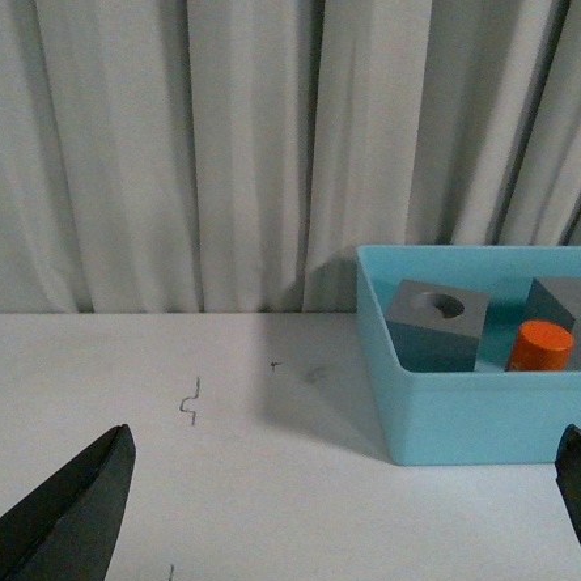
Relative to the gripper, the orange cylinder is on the right.
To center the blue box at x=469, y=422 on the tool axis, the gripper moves 13cm to the right and 20cm down.
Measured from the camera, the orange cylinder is 45cm away.
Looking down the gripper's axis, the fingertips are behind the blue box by 23cm.
